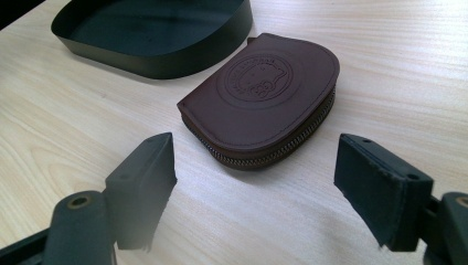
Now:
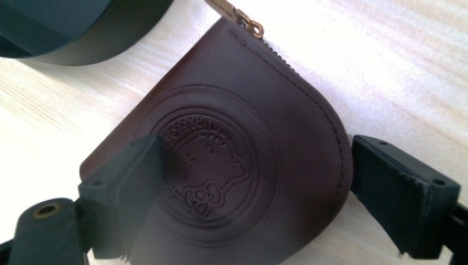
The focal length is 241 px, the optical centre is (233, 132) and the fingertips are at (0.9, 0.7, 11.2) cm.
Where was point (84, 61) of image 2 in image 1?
[183, 72]
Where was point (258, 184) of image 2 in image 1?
[293, 75]
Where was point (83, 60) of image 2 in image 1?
[183, 70]
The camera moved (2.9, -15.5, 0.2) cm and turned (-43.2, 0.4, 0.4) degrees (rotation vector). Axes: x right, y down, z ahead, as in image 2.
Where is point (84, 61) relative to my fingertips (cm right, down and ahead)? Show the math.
Same point in image 1: (183, 72)
Lens distortion: small
Corrected for the turn = (183, 72) rotated by (43.2, -0.4, -0.4) degrees = (139, -241)
Disparity in y = -241 - 61 = -302 px
Pixels from centre = -241 - 132 = -373 px
Depth = (focal length * move down - pixels from centre * move ahead) / disparity = (241 * (-15.5) - (-373) * 0.2) / (-302) = (-3735.5 - (-74.6)) / (-302) = -3660.9 / (-302) = 12.1 cm
Right of the camera = (x - centre x) * depth / focal length = (84 - 233) * 12.1 / 241 = -7.5 cm
Down from the camera = (y - centre y) * depth / focal length = (61 - 132) * 12.1 / 241 = -3.6 cm
From the fingertips = (right, down, depth) - fingertips = (-7.5, -3.6, 12.1) - (0.9, 0.7, 11.2) = (-8.4, -4.3, 0.9) cm
Between the fingers? no
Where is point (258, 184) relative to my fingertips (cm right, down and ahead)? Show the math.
Same point in image 1: (293, 75)
Lens distortion: small
Corrected for the turn = (293, 75) rotated by (43.2, -0.4, -0.4) degrees = (334, -233)
Disparity in y = -233 - 184 = -417 px
Pixels from centre = -233 - 132 = -365 px
Depth = (focal length * move down - pixels from centre * move ahead) / disparity = (241 * (-15.5) - (-365) * 0.2) / (-417) = (-3735.5 - (-73)) / (-417) = -3662.5 / (-417) = 8.8 cm
Right of the camera = (x - centre x) * depth / focal length = (258 - 233) * 8.8 / 241 = 0.9 cm
Down from the camera = (y - centre y) * depth / focal length = (184 - 132) * 8.8 / 241 = 1.9 cm
From the fingertips = (right, down, depth) - fingertips = (0.9, 1.9, 8.8) - (0.9, 0.7, 11.2) = (0.0, 1.2, -2.4) cm
Between the fingers? maybe
